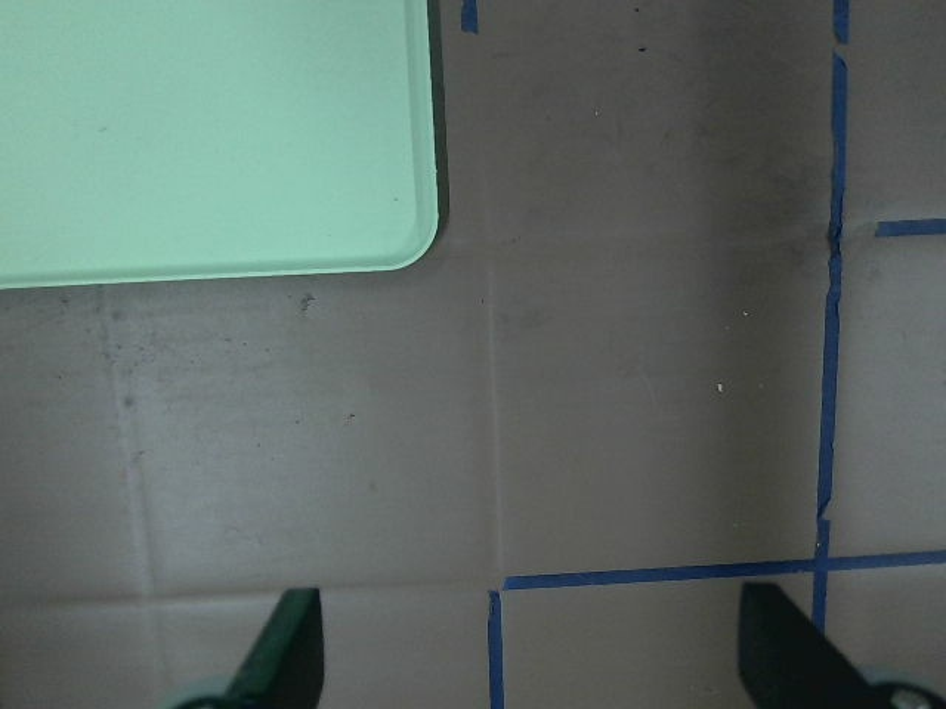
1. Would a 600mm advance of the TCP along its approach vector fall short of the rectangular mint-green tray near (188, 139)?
no
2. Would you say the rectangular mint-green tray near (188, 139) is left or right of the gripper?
left
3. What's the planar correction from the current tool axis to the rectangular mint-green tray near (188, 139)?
195mm left and 165mm up
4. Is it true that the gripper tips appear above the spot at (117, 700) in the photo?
yes
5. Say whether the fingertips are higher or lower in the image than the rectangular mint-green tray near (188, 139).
lower
